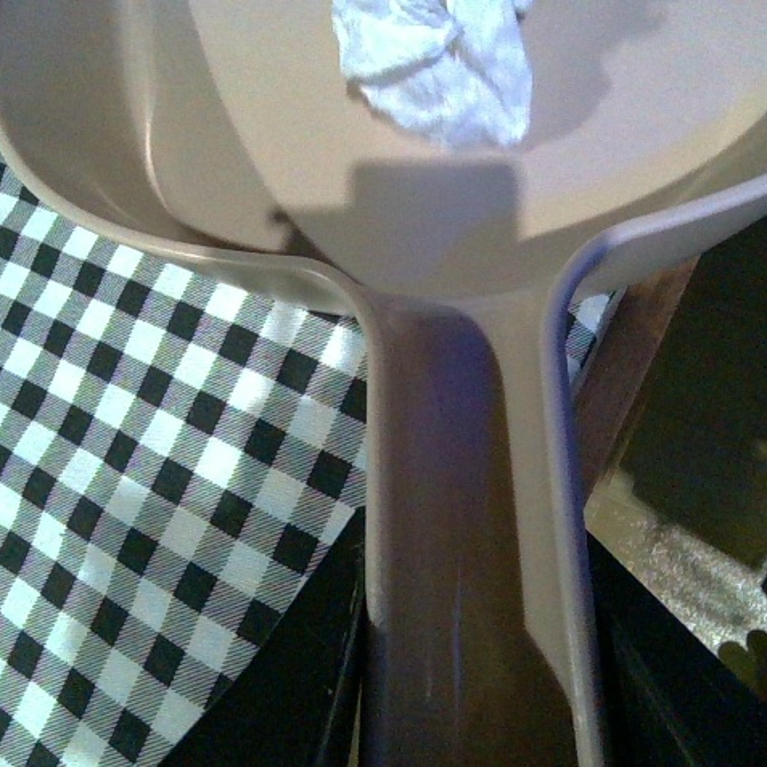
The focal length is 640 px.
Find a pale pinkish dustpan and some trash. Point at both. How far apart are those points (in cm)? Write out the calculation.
Pale pinkish dustpan: pixel (135, 145), depth ≈ 19.0 cm
Trash: pixel (438, 66), depth ≈ 17.3 cm
Difference across the image ≈ 9.1 cm
Depth difference = 19.0 - 17.3 = 1.7 cm
Straight-line distance = √(difference across the image² + depth difference²) = √(9.1² + 1.7²) = 9.3 cm
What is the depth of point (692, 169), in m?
0.155
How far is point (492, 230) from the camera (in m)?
0.166
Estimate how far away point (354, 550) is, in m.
0.089
